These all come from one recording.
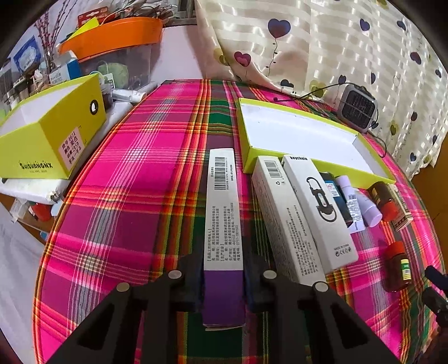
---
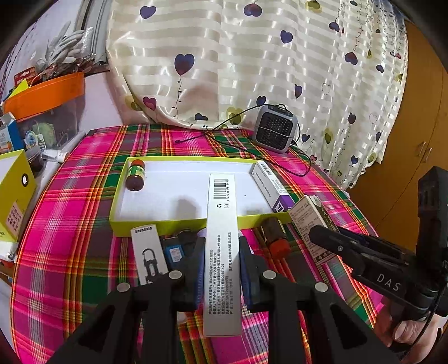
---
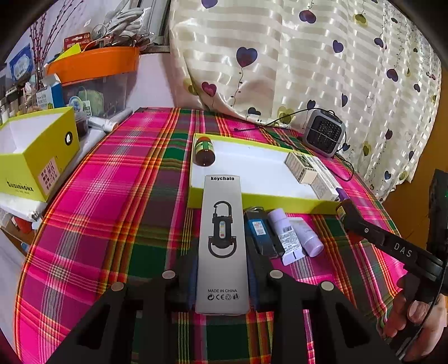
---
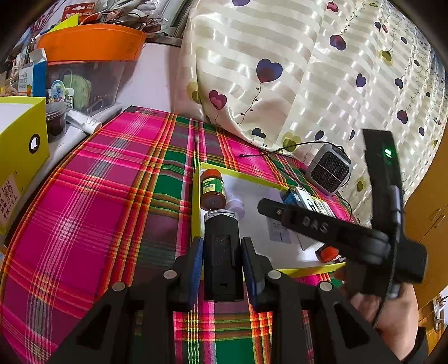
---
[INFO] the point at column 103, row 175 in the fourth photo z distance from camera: 7 inches
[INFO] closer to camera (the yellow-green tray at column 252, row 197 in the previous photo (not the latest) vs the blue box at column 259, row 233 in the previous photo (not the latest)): the blue box
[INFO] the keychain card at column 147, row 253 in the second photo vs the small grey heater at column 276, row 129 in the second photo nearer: the keychain card
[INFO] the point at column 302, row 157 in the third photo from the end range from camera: 21 inches
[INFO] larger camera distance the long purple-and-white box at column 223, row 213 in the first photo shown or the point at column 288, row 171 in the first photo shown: the point at column 288, row 171 in the first photo shown
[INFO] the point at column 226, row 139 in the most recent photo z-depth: 17 inches
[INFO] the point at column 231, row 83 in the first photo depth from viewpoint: 17 inches
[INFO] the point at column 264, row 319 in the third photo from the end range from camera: 6 inches
